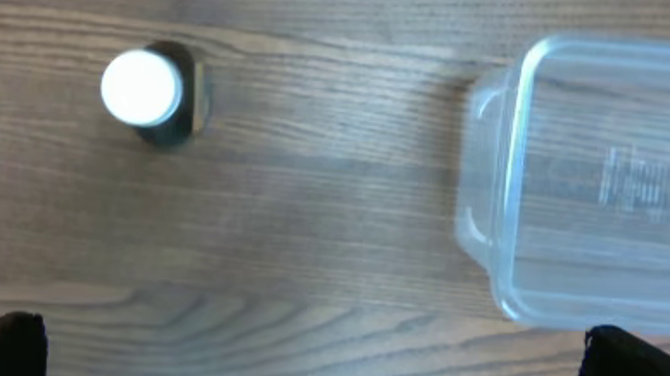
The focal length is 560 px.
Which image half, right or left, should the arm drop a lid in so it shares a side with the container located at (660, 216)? right
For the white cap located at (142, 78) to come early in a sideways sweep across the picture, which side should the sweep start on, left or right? left
